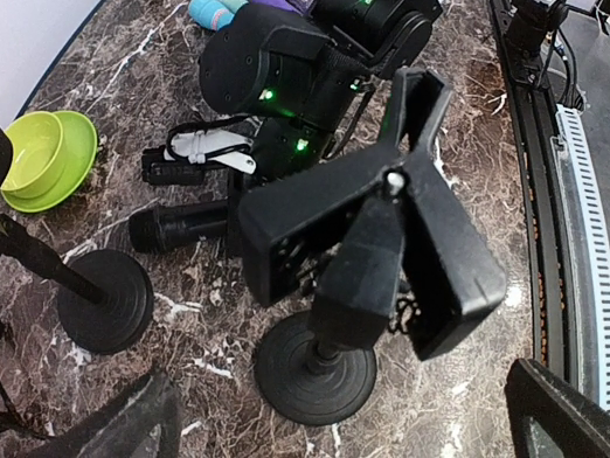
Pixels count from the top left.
How much space is there between your fingertips and the clip stand at pixel x=105, y=297?
A. 69 centimetres B. 16 centimetres C. 34 centimetres D. 143 centimetres
Answer:
C. 34 centimetres
